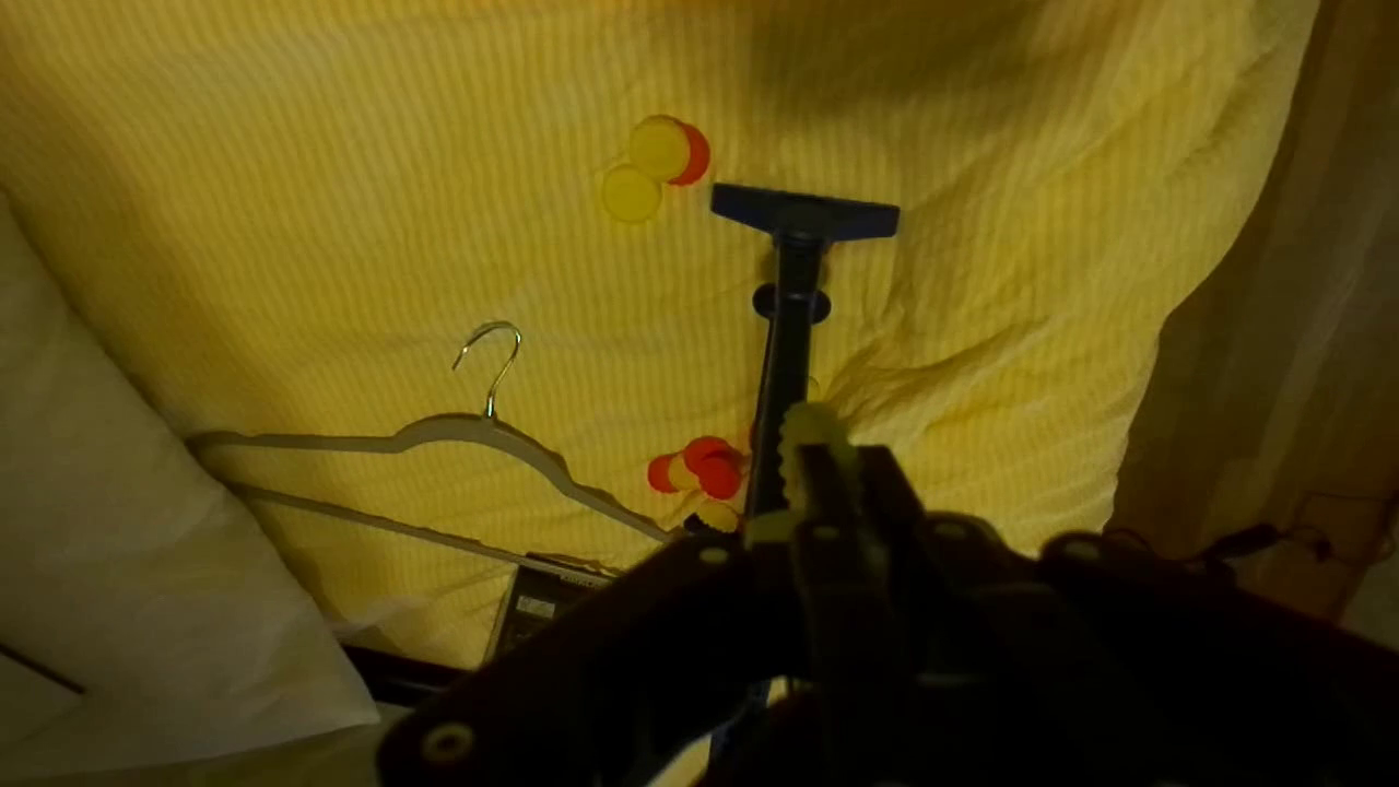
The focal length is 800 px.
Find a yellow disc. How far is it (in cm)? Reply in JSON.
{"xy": [629, 189], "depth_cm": 42.3}
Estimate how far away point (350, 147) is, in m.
0.41
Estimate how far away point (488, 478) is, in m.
0.57
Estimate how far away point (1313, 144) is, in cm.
117.9
